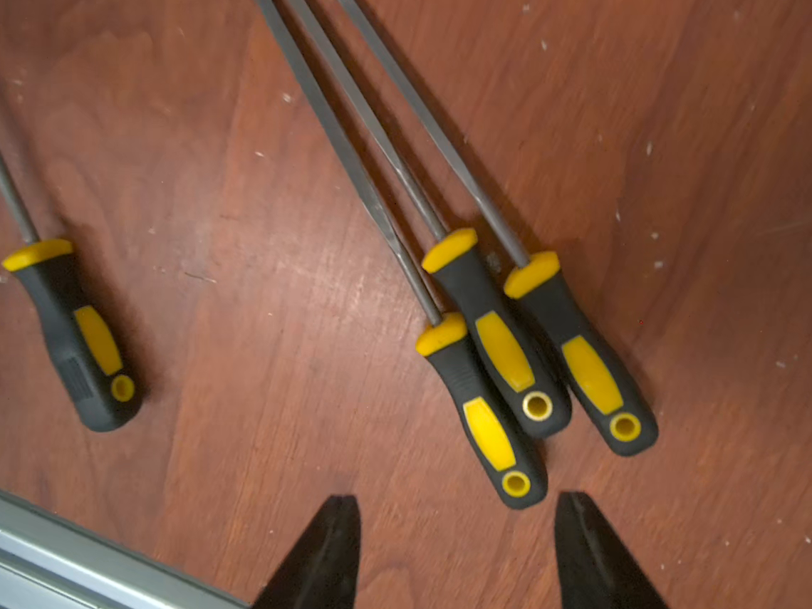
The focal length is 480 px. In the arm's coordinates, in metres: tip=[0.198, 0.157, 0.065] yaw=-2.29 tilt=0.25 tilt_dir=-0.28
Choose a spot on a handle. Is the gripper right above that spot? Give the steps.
Handle: at (605, 386)
Spot straight below the gripper: (485, 401)
Error right in the picture ≈ 0.033 m
Error up in the picture ≈ 0.008 m
Picture right, in the arm's axes = (cos(yaw), sin(yaw)) = (cos(-2.29), sin(-2.29)) = (-0.659, -0.752)
Picture up, in the arm's axes = (-sin(yaw), cos(yaw)) = (0.752, -0.659)
Move = error right × picture right + error up × picture up = 0.033 × (-0.659, -0.752) + 0.008 × (0.752, -0.659) = (-0.016, -0.030) m
Goal = tip + move = (0.198, 0.157) + (-0.016, -0.030) = (0.182, 0.127) m
Distance to move = √((-0.016)² + (-0.030)²) = 0.034 m
Lined up (within 0.02 m)? 0.034 ≥ 0.02, so no
